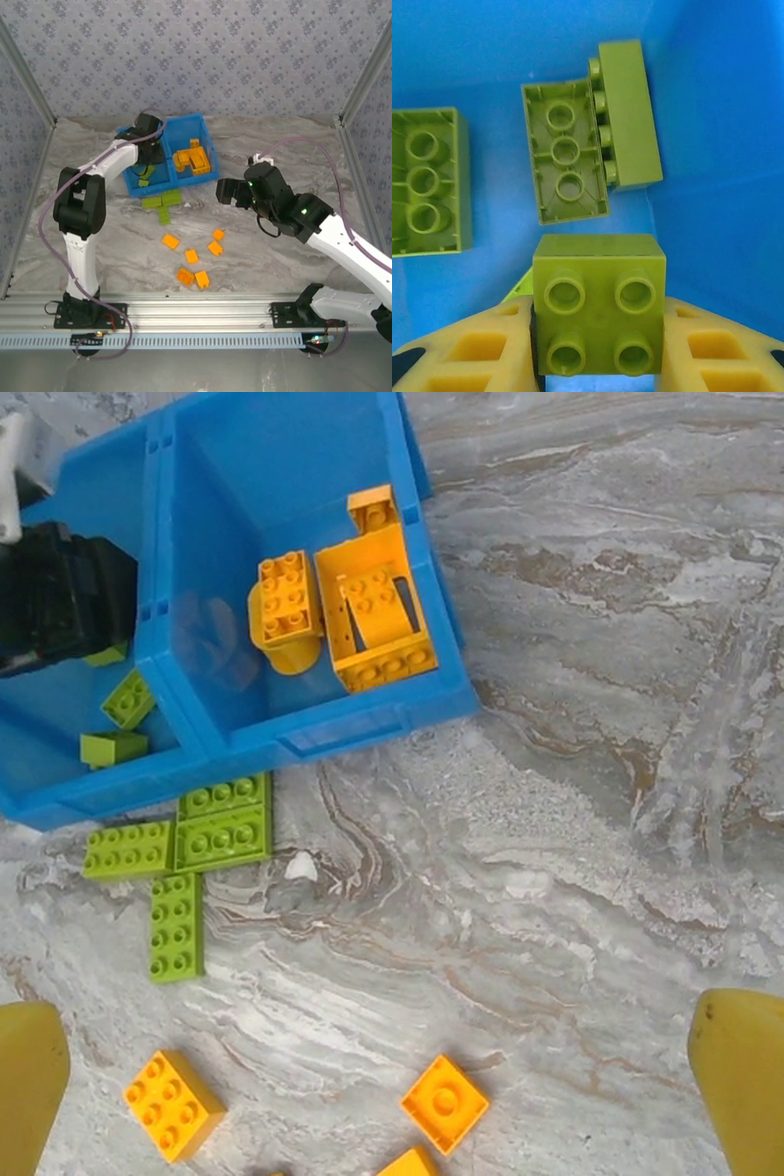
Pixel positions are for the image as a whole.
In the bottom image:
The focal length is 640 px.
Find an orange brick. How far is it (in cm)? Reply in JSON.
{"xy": [173, 1103], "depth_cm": 33.7}
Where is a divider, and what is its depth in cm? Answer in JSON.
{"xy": [162, 572], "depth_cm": 35.3}
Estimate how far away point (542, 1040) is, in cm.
30.7
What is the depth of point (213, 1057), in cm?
36.0
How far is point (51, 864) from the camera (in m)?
0.452
